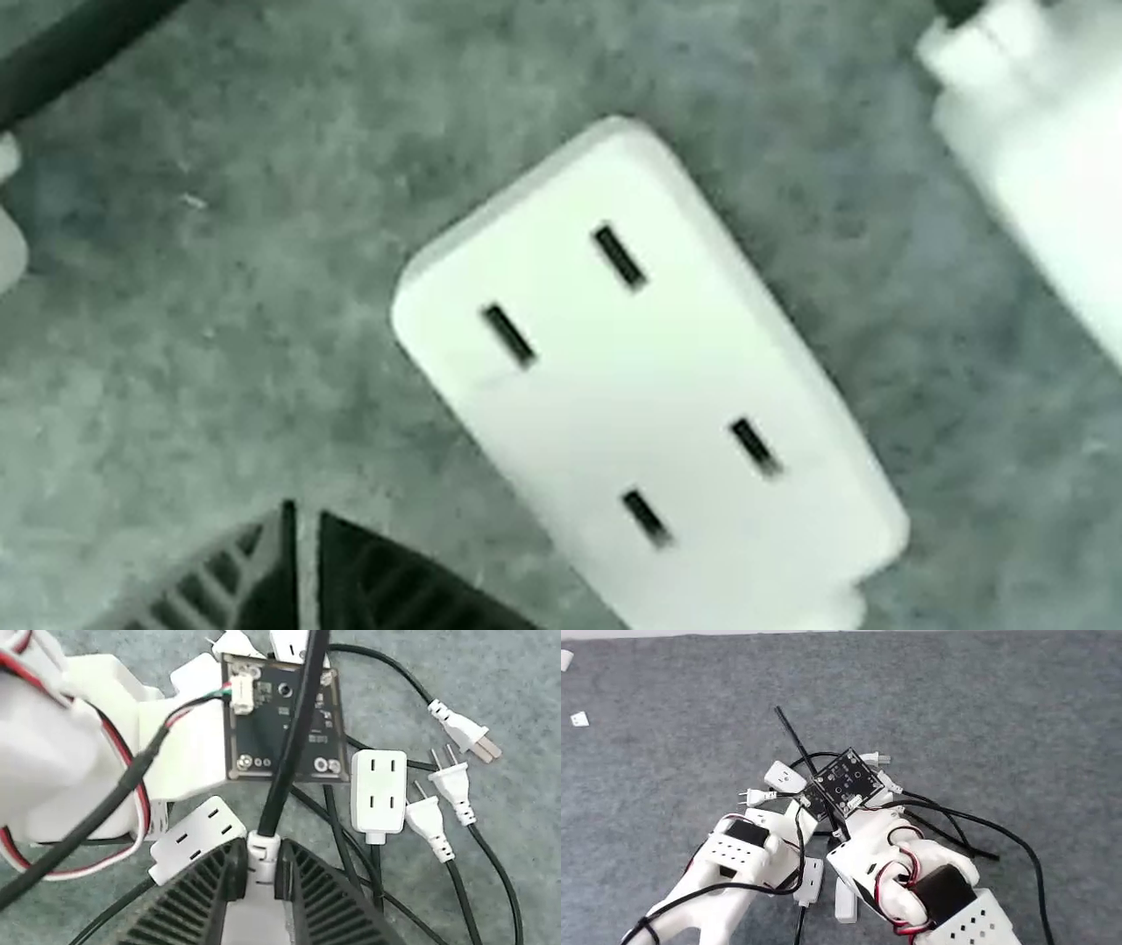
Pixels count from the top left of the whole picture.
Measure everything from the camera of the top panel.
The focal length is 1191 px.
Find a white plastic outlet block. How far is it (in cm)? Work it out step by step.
Pixel: (651, 400)
Endpoints: (535, 514), (793, 328)
Size in pixels = √((793 - 535)² + (514 - 328)²) = 318 px
Physical size ≈ 2.9 cm
Depth = focal length · physical size / size in pixels = 1191 · 2.9 / 318 = 10.9 cm
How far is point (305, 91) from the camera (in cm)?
12.2
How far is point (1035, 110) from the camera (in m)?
0.099
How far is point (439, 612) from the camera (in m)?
0.107
